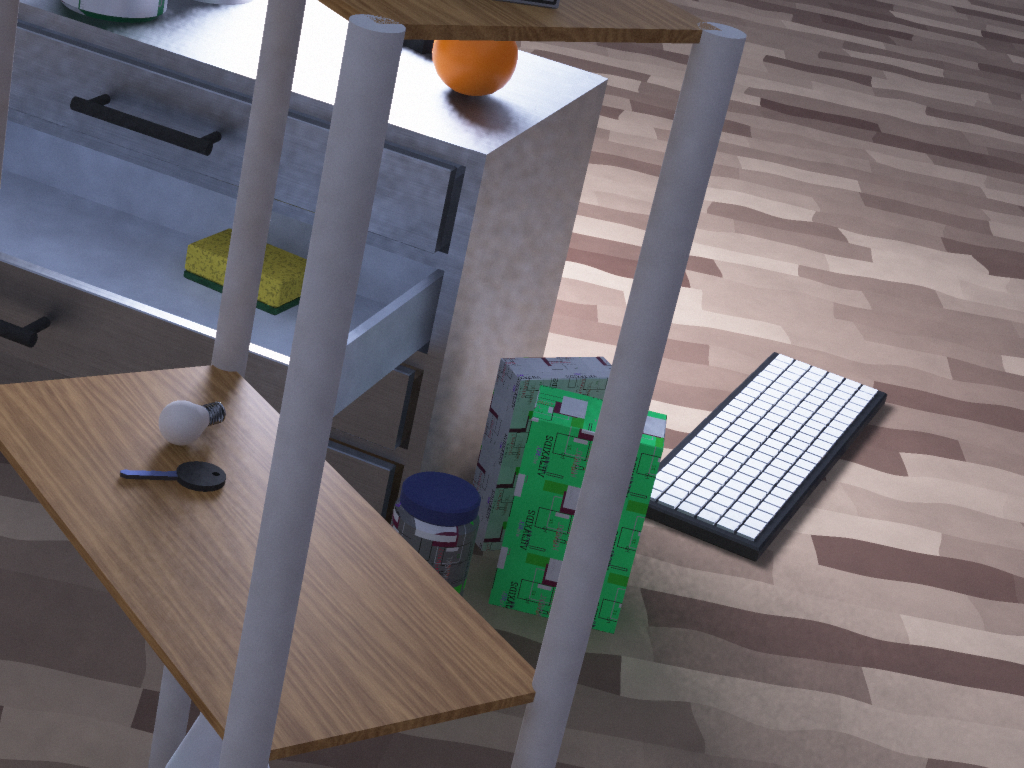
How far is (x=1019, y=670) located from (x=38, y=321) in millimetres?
852

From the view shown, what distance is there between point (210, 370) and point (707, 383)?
3.286ft

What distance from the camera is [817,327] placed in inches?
89.32

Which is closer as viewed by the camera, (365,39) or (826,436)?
(365,39)

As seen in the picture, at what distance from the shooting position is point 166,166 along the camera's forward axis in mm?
1572

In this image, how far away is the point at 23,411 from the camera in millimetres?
1047

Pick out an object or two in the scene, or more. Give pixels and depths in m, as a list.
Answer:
- box [556, 503]: 1.542 m
- bulb [188, 420]: 1.036 m

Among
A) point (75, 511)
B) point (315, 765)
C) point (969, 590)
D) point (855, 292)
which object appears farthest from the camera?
point (855, 292)

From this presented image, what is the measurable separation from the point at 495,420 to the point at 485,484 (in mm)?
57

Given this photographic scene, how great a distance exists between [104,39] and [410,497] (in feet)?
1.42

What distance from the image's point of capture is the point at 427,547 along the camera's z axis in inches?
58.30

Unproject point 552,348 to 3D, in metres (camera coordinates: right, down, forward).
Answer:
(0.042, -0.037, 2.063)

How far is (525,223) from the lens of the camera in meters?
1.63

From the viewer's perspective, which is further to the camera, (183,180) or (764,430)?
(764,430)

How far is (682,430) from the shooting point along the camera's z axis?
6.396 feet

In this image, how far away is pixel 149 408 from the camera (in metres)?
1.08

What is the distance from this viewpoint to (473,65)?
1555 mm

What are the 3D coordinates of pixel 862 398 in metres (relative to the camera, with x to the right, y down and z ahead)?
(0.363, 0.015, 2.069)
